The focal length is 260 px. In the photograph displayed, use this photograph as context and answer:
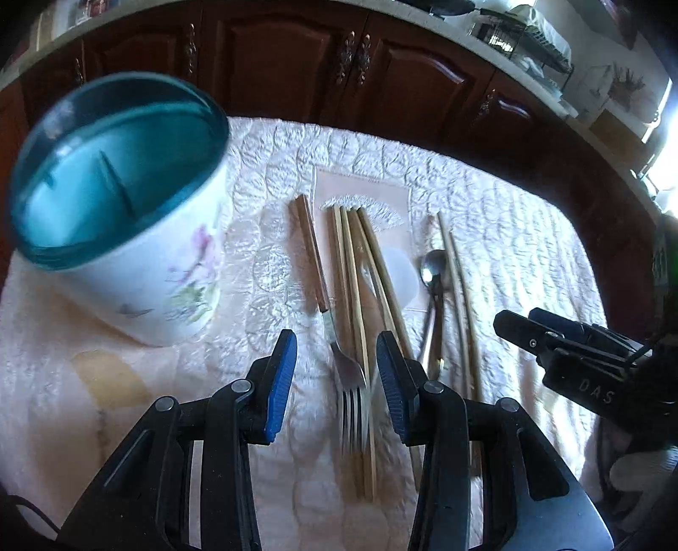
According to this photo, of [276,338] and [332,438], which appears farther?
[276,338]

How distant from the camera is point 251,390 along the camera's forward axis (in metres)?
0.076

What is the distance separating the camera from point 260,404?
72mm

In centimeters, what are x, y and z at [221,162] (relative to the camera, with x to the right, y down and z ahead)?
(-4.6, -4.7, 9.2)

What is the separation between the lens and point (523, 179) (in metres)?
0.813

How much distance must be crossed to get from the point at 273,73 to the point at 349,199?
21.15 inches

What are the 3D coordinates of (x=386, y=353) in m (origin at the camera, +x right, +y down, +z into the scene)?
(0.021, 0.031, 0.103)

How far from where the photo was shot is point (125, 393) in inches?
4.56

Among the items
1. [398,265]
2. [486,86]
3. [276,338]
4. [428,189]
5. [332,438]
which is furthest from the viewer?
[486,86]

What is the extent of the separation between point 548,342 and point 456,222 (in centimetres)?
18.7

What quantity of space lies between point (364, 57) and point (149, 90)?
2.018 feet

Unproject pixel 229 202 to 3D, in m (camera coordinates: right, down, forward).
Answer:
(-0.095, -0.067, 0.215)

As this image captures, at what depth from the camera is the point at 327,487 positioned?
121mm

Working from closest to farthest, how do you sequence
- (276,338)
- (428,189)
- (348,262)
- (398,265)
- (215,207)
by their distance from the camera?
(215,207) → (276,338) → (348,262) → (398,265) → (428,189)

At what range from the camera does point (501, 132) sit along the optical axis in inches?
25.90

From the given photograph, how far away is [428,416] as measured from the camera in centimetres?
7.0

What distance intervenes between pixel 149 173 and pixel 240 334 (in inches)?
4.68

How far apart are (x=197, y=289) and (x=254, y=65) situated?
2.141 feet

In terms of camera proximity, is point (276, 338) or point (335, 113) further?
point (335, 113)

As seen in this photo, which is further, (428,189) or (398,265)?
(428,189)

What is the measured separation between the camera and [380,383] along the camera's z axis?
6.48 inches

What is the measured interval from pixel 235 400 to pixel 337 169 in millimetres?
227

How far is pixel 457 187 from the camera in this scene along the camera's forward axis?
0.887 feet
